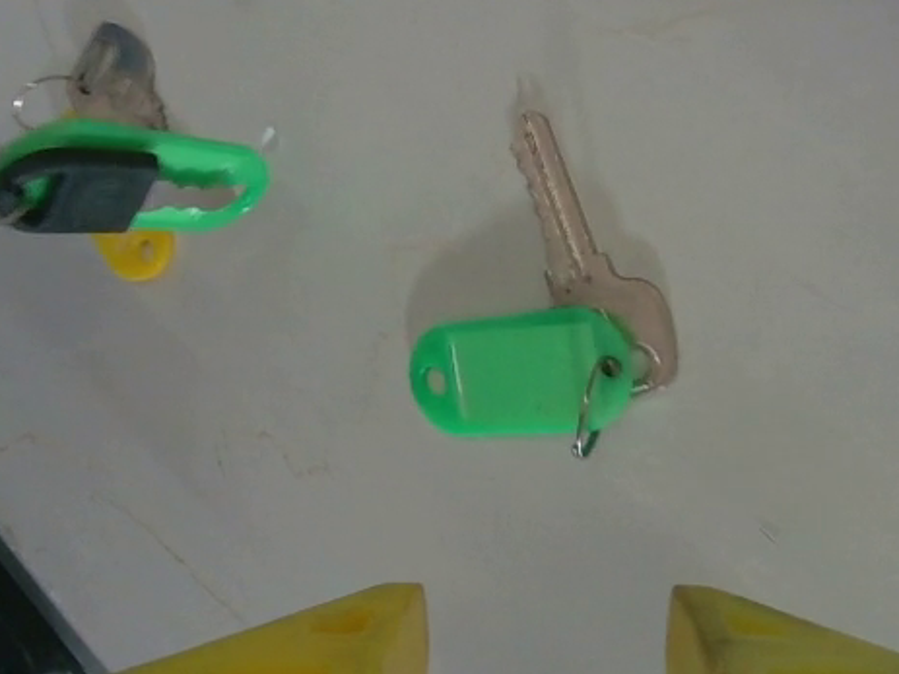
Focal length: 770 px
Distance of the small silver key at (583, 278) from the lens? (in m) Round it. About 0.13 m.
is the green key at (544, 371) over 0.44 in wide Yes
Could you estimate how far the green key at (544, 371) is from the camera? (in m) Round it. Somewhere near 0.14 m.
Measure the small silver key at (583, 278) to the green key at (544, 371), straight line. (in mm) It comes to 18 mm.
